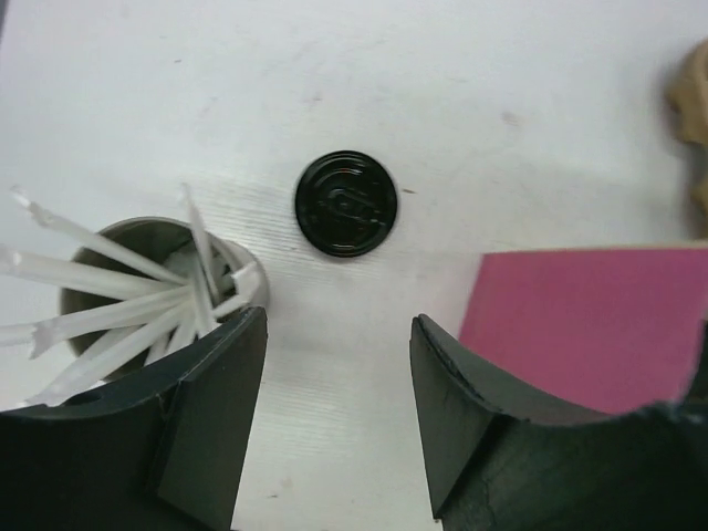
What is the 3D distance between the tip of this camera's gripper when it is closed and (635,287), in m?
0.152

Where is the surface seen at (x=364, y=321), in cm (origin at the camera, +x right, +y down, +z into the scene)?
(1.2, 4.9, 41.8)

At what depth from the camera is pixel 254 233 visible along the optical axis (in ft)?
1.343

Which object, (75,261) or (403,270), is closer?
(75,261)

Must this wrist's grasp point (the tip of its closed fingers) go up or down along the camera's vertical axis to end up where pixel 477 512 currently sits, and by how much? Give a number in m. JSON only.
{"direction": "down", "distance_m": 0.025}

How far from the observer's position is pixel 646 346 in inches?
7.38

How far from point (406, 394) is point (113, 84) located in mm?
401

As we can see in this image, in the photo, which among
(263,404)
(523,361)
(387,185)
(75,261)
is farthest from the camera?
(263,404)

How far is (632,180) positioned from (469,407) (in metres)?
0.475

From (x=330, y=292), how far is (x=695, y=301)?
29.1 cm

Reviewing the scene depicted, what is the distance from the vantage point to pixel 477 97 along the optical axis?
43.2cm

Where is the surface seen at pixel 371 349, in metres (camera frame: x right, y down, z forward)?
(0.019, 0.075, 0.418)

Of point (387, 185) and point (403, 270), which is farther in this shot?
point (403, 270)

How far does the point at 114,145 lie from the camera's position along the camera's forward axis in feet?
1.306

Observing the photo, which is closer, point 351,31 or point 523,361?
point 523,361

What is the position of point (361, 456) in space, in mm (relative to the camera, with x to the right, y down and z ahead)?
(9, 178, 416)

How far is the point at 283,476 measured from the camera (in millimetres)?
409

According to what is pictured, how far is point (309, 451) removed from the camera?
0.412m

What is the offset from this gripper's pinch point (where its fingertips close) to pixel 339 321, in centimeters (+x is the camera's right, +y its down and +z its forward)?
(-0.7, 3.1, 26.7)

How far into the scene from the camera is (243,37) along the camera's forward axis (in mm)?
411

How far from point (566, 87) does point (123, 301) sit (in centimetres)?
45.1

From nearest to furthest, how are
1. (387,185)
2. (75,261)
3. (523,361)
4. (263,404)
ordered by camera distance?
(75,261)
(523,361)
(387,185)
(263,404)

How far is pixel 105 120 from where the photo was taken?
1.305 feet

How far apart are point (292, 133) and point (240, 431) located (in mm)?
344

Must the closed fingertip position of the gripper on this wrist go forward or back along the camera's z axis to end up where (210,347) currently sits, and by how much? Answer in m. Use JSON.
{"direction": "back", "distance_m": 0.045}

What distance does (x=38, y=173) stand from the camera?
15.42 inches

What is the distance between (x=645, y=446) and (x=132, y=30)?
0.493 meters
